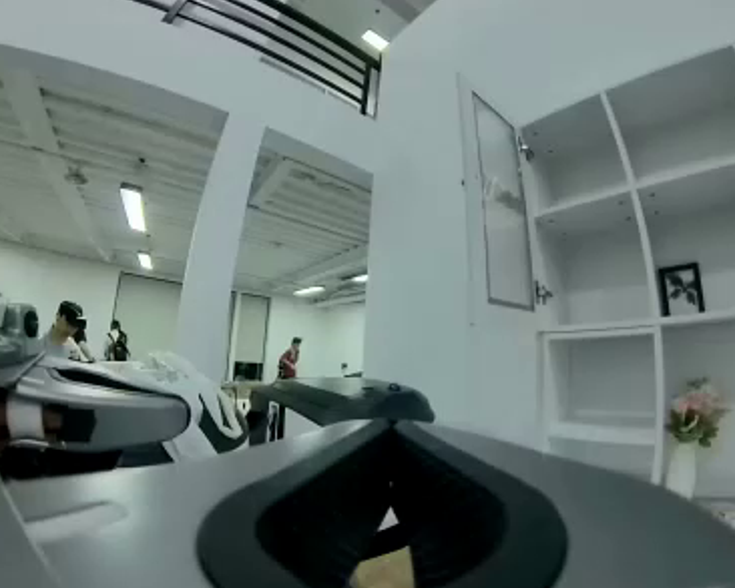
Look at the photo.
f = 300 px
I'd like the distance from the camera to the surface at (400, 306). No need to be exact.
Answer:
Maybe 1.5 metres.
The surface at (571, 255) — depth? No need to be exact.
Answer:
The camera is 0.8 metres from the surface at (571, 255).
I'm checking: the surface at (338, 79) further than 3.1 metres from the camera? Answer yes or no.
Answer:
No.
Taking depth into account, what's the distance between the surface at (183, 159) and the surface at (338, 79)? No need to be exact.
Answer:
They're about 1.4 metres apart.
Find the depth of the surface at (324, 275). No need to be exact.
Answer:
Its depth is about 4.7 metres.
depth from camera for the surface at (334, 159)
No need to be exact.
Answer:
Close to 1.8 metres.
